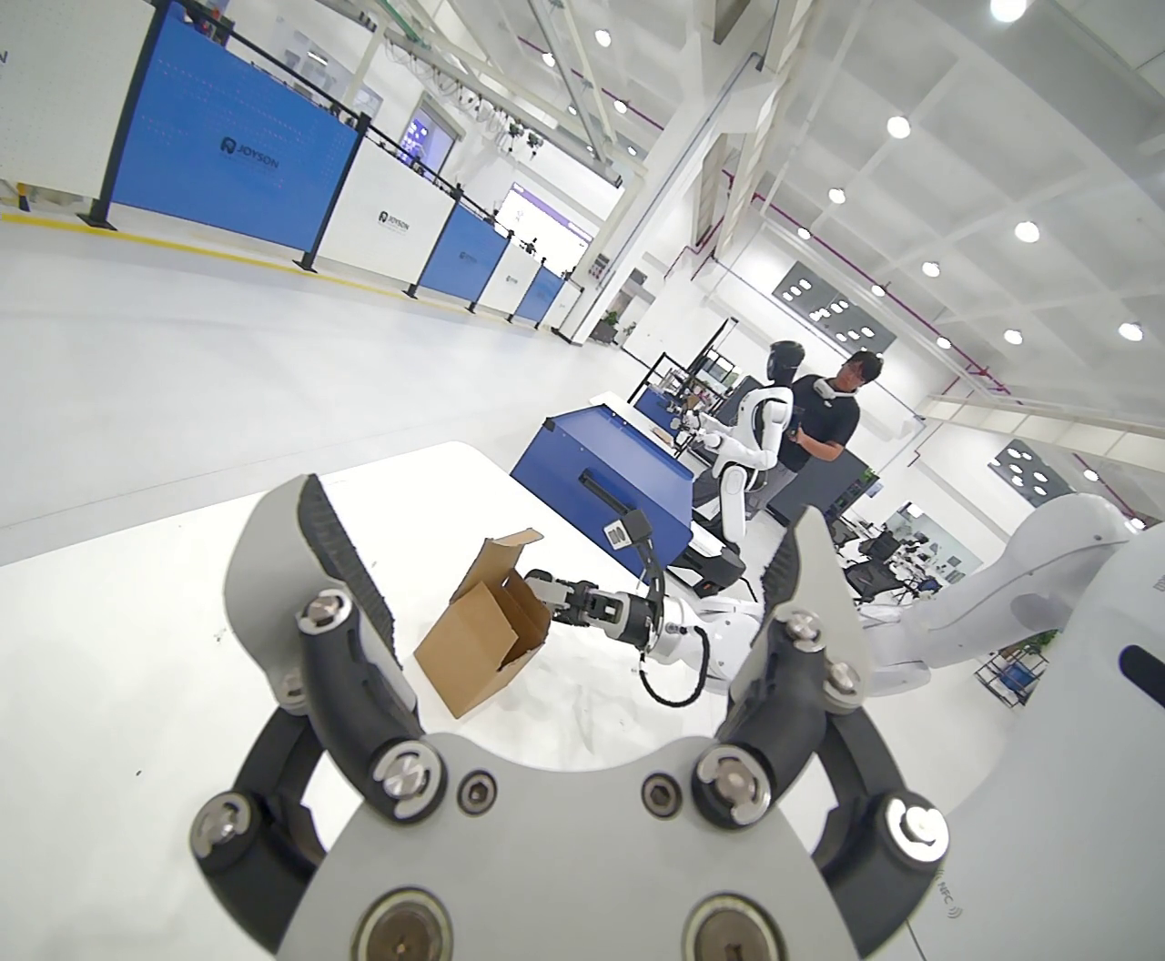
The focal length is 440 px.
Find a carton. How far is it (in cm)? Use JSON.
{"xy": [473, 642], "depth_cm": 40.8}
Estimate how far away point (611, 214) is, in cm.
552.9
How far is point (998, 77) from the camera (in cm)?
253.0
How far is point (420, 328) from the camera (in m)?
3.85
